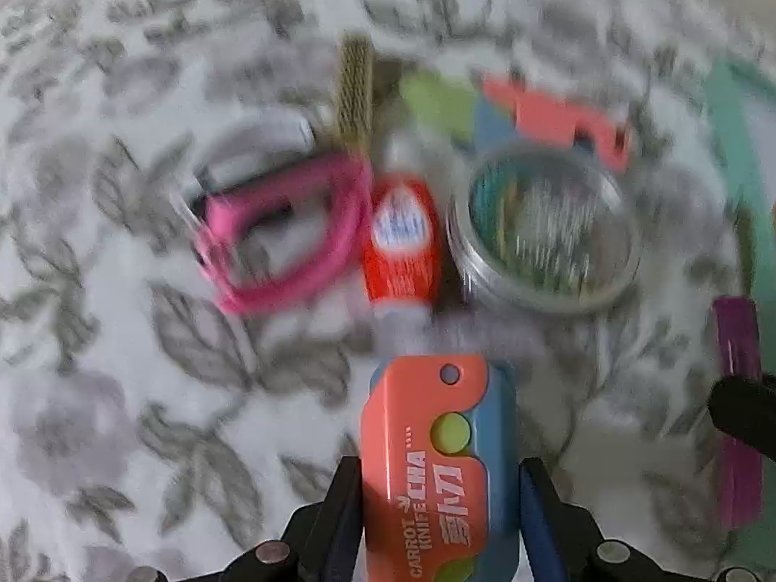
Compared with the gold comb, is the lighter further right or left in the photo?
right
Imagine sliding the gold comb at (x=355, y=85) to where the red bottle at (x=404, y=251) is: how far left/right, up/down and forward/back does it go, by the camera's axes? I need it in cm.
right by 2.3, down by 7.9 and back by 1.3
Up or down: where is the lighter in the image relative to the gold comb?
down
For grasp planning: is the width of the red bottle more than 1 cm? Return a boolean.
True
